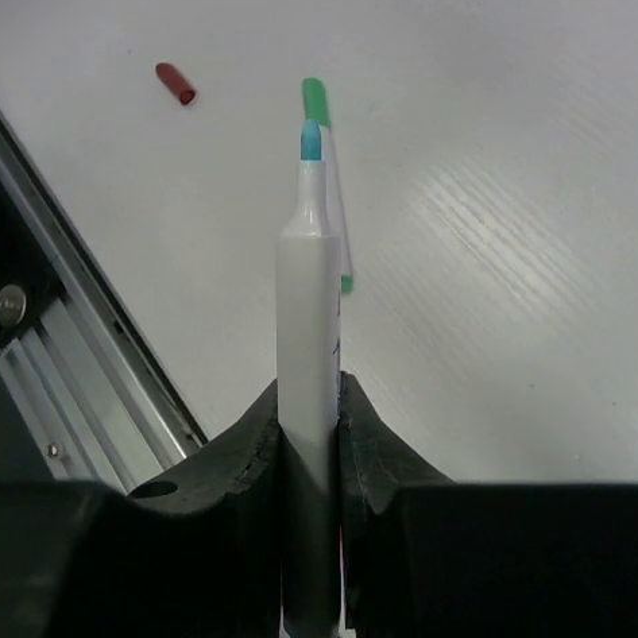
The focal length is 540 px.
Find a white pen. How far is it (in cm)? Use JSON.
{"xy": [309, 243], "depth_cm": 9.5}
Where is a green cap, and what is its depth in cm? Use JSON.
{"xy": [312, 85], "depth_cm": 30.0}
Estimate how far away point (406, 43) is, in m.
0.286
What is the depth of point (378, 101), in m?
0.288
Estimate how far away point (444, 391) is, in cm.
25.6
